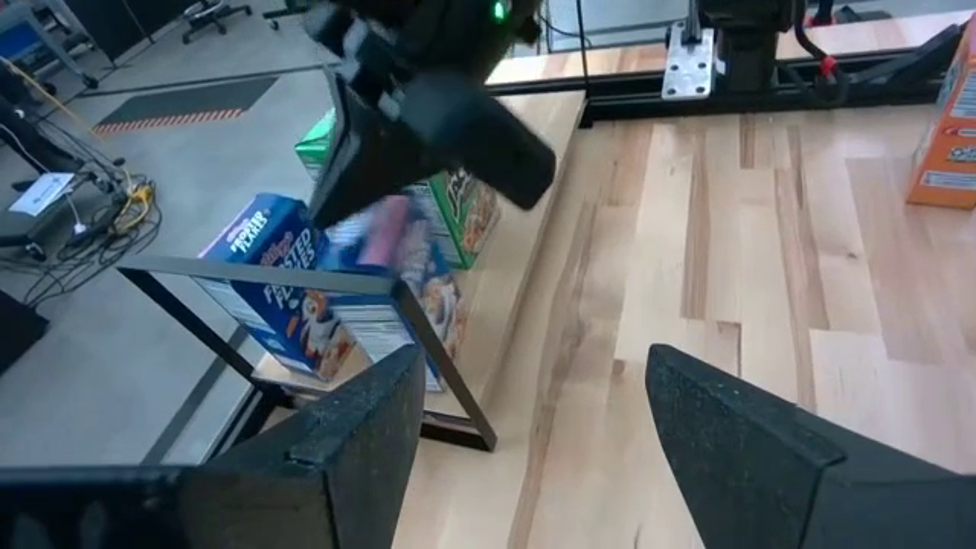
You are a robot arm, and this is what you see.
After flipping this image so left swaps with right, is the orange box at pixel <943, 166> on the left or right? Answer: left
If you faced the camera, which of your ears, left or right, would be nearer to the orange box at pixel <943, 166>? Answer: left
